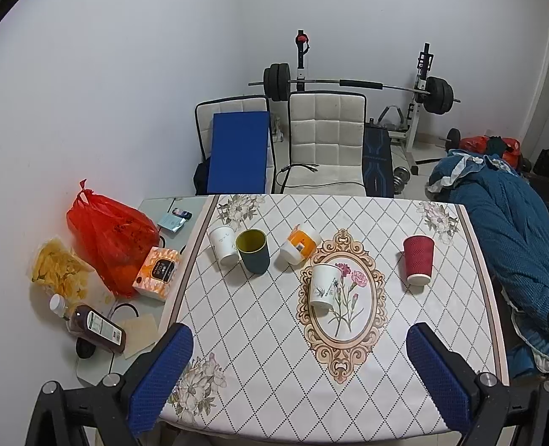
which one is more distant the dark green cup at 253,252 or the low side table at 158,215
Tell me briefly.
The low side table, by depth.
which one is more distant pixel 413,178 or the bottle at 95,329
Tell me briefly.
Pixel 413,178, by depth.
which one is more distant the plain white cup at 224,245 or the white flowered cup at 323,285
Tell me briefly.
The plain white cup, by depth.
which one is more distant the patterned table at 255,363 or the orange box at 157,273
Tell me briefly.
The orange box, by depth.
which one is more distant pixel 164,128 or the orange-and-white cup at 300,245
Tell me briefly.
Pixel 164,128, by depth.
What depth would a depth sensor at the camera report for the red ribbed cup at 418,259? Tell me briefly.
I'd say 57.1 centimetres.
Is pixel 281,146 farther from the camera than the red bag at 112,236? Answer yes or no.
yes
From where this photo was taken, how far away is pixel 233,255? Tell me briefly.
66.2 centimetres from the camera.
